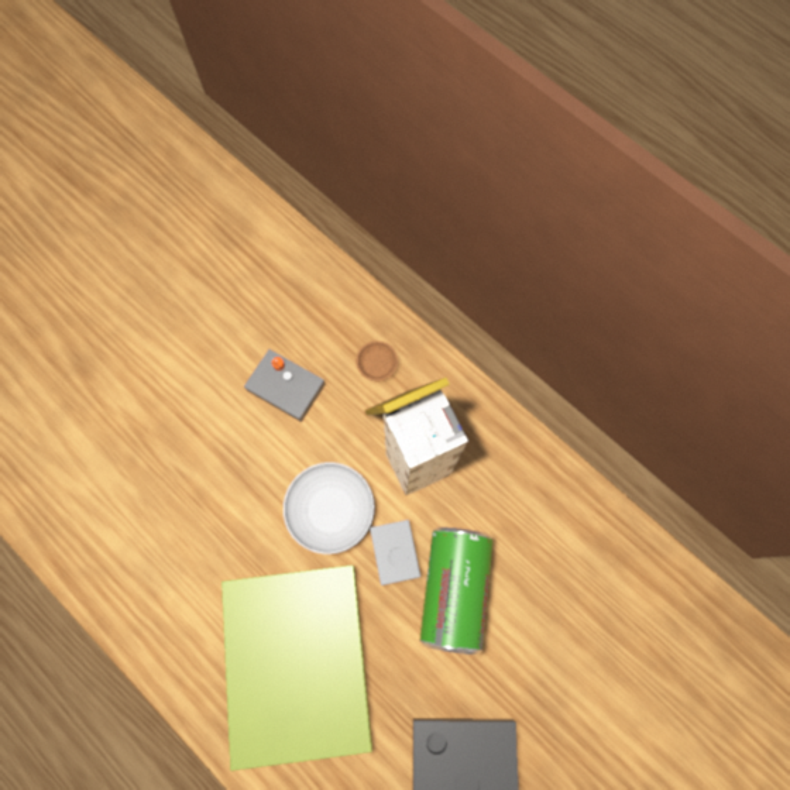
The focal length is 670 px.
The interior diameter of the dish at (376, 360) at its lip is 4.5cm.
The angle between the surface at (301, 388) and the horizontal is 0 degrees.
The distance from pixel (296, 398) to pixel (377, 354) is 11.2cm.
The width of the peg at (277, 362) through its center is 1.4cm.
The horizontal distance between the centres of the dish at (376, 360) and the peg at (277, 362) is 11.6cm.
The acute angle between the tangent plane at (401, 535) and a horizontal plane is 0 degrees.
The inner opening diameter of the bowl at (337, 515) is 9.6cm.
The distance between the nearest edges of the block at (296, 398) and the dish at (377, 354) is 4.1cm.
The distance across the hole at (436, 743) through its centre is 2.1cm.
